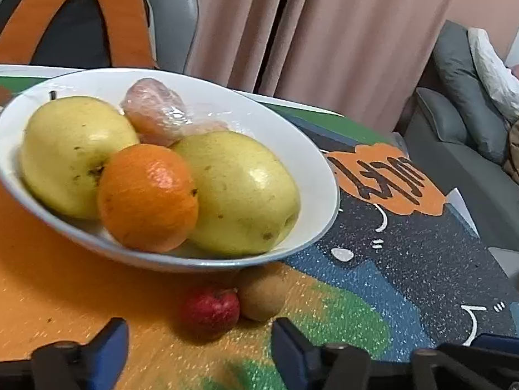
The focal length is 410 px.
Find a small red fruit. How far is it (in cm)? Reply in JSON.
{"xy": [210, 310], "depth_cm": 17.3}
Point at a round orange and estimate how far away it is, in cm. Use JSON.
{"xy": [145, 187], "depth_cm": 15.0}
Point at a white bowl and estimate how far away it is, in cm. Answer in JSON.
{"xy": [303, 159], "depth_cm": 26.6}
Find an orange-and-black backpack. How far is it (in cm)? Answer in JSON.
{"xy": [68, 21], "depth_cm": 55.5}
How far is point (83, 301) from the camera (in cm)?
18.1
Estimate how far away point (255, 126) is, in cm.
29.6
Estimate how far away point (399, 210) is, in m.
0.320
